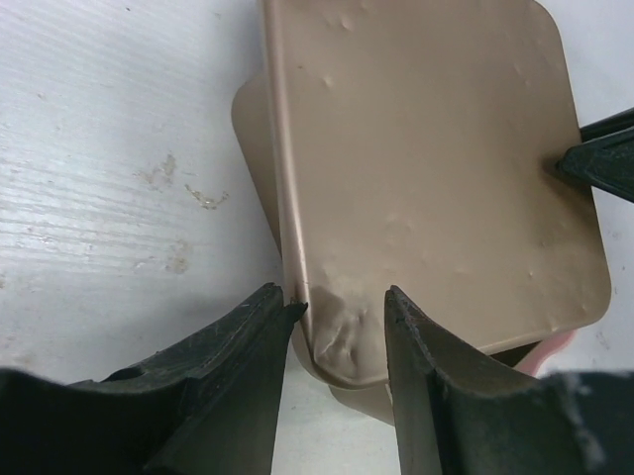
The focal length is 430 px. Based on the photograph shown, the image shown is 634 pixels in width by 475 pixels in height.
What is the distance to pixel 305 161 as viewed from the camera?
6.09 inches

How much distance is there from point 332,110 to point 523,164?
0.108 metres

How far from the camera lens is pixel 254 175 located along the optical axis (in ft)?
0.688

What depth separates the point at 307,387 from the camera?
0.220m

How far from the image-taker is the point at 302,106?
157 millimetres

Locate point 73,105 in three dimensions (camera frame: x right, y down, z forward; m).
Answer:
(-0.096, -0.052, 0.175)

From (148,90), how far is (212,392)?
15.8cm

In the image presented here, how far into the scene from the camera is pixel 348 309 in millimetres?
153

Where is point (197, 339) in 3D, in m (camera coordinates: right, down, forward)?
(-0.026, 0.023, 0.096)

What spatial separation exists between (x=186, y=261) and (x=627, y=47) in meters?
0.530

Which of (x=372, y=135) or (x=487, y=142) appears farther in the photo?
(x=487, y=142)

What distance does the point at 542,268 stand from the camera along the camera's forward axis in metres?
0.203

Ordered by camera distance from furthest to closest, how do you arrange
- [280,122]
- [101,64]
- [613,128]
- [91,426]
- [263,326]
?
[613,128], [101,64], [280,122], [263,326], [91,426]

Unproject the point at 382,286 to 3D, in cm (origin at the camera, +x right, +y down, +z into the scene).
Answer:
(2.5, 1.9, 16.2)

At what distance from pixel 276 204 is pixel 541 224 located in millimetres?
132

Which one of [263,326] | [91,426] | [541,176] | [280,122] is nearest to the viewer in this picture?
[91,426]

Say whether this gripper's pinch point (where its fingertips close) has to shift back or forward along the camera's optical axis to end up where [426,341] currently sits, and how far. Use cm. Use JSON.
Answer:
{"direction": "back", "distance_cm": 5.9}

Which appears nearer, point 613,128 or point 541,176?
point 541,176

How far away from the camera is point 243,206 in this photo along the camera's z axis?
209mm

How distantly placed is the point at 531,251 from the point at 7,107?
0.747 feet

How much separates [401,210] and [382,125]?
3.5cm

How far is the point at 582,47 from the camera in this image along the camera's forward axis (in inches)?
15.66

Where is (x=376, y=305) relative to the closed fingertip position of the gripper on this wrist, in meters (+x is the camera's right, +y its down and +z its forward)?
(0.017, 0.007, 0.010)

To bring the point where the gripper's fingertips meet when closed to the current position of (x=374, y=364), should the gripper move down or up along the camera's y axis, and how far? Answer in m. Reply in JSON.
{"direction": "down", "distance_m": 0.028}

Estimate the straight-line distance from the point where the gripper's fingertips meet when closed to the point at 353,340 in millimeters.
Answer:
20

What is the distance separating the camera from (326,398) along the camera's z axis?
0.740 ft
